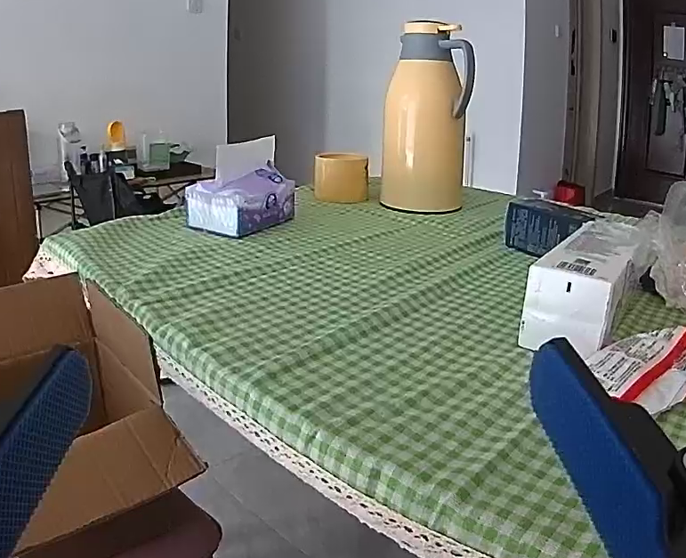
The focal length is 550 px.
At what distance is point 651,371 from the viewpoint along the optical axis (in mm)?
357

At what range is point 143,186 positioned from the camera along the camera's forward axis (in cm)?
225.0

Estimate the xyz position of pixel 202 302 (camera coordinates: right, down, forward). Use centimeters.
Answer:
(-13.3, 2.4, 51.2)

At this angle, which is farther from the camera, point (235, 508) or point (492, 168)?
point (492, 168)

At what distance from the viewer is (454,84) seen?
81.5 centimetres

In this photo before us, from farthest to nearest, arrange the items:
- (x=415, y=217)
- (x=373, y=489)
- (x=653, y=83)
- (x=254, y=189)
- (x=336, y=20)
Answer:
1. (x=653, y=83)
2. (x=336, y=20)
3. (x=415, y=217)
4. (x=254, y=189)
5. (x=373, y=489)

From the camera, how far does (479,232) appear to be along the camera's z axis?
77.3 cm

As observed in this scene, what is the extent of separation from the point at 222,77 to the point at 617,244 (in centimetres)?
291.8

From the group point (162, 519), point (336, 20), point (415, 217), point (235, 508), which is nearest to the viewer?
point (162, 519)

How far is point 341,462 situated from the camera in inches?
12.73

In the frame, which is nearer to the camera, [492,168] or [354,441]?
[354,441]

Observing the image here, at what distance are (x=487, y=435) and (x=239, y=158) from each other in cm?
53.6

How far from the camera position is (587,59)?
3.88m

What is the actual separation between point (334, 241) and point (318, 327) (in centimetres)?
25.3

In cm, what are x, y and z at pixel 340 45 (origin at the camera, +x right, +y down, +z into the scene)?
(-0.6, -164.9, 365.7)

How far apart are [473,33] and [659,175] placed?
2584 millimetres

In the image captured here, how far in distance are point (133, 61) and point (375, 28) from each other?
1.69m

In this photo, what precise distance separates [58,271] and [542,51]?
316.3 centimetres

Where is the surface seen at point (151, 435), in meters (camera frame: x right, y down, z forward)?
(-0.168, 0.145, 0.460)

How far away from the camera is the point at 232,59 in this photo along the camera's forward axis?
14.412ft

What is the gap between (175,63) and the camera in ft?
8.92

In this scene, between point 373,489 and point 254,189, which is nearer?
point 373,489

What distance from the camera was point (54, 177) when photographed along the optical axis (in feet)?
7.30
